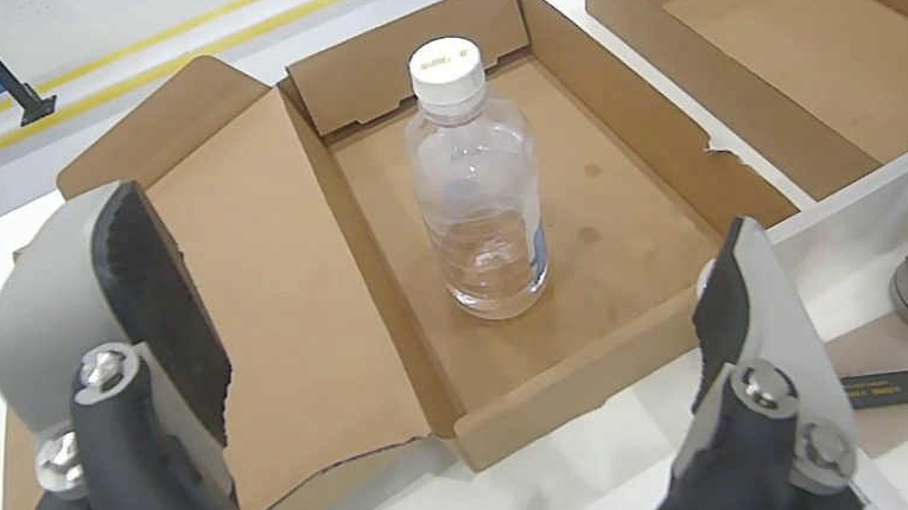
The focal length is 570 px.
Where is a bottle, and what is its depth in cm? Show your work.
Position in the image: (478, 206)
Edge pixels: (412, 191), (538, 166)
Span in the image = √((538 - 412)² + (191 - 166)²) = 128 px
Real span ≈ 6.1 cm
Depth = focal length · real span / span in the image = 570 · 6.1 / 128 = 27.2 cm
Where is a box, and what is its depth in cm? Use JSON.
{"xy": [617, 206], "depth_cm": 39.0}
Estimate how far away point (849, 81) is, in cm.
42.2
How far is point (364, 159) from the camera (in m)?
0.47
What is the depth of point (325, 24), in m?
2.19
